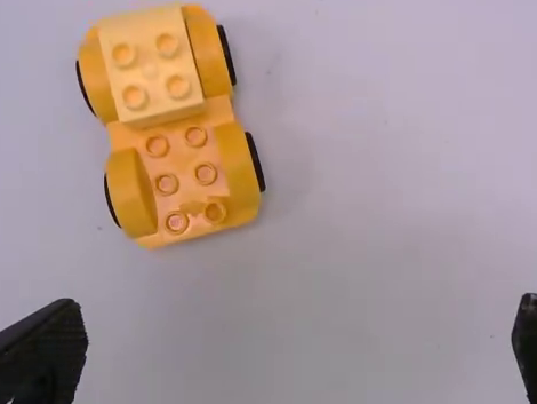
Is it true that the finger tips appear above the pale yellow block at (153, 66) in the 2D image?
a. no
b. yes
a
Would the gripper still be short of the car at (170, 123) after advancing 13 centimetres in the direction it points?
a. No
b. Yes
a
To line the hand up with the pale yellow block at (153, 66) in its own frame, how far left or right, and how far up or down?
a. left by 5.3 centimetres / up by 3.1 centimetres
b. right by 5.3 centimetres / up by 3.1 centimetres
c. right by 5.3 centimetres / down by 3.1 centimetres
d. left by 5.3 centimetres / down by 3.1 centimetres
a
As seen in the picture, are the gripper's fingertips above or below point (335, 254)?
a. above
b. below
b
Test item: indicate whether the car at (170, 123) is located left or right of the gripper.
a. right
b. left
b
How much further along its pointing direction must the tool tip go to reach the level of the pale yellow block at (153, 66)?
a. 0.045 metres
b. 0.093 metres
b
